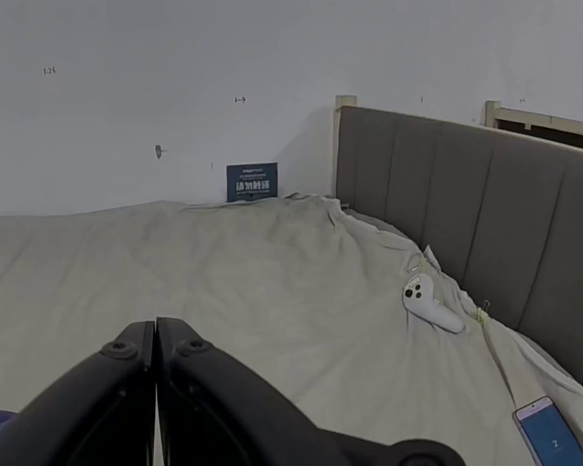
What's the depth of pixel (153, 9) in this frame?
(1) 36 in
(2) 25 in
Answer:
(1)
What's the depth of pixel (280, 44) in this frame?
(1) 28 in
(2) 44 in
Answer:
(2)
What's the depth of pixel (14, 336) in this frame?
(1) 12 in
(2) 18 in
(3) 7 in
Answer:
(2)
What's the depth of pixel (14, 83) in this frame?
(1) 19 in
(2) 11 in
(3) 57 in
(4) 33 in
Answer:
(4)
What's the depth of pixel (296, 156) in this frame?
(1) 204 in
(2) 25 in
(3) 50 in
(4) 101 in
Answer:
(3)
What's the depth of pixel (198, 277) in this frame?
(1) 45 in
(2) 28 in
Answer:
(2)
